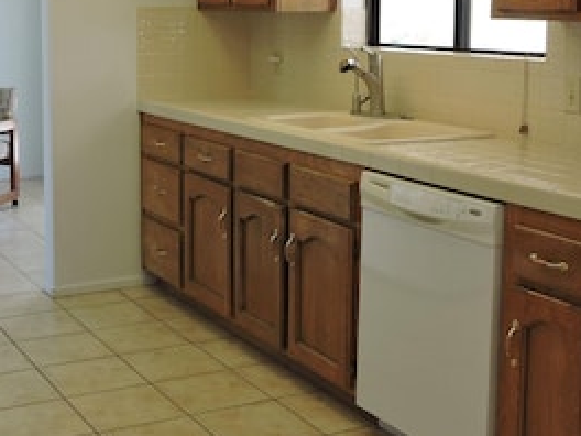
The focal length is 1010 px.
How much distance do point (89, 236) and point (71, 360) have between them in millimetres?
965

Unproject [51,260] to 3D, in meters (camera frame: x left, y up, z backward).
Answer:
(1.12, -0.20, -4.72)

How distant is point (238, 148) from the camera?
394cm

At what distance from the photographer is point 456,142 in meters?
3.40

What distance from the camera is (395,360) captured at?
10.3 feet

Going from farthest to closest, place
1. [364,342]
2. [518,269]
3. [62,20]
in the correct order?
[62,20] → [364,342] → [518,269]

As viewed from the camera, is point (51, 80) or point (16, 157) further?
point (16, 157)

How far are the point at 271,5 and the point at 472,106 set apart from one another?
3.36ft

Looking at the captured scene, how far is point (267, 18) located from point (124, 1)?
705mm

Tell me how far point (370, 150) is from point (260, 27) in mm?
1915

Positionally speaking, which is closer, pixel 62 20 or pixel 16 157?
pixel 62 20

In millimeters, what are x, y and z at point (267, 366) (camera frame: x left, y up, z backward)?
(92, -558, -3931)

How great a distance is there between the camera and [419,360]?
3058mm

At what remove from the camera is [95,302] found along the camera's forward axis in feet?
15.2

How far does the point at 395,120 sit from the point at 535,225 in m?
1.42

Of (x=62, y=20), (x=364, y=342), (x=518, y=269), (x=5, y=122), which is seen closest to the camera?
(x=518, y=269)

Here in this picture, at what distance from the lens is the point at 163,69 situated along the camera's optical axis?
4.79 m

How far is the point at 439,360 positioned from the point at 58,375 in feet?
4.92

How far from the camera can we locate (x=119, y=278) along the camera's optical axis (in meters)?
4.88

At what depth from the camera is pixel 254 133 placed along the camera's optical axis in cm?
382

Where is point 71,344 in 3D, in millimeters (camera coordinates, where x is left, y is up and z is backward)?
(882, -506, -4087)

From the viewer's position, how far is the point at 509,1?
9.94ft

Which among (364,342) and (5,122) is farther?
(5,122)
